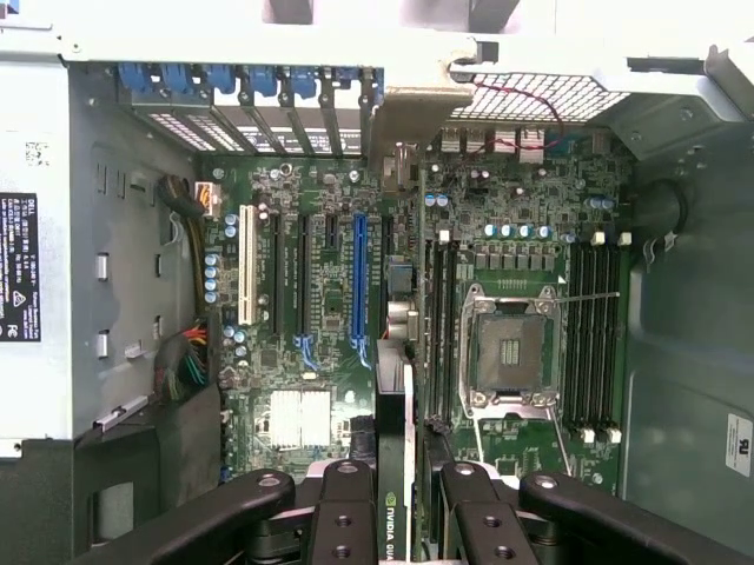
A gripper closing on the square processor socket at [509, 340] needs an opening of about 4.8 cm.
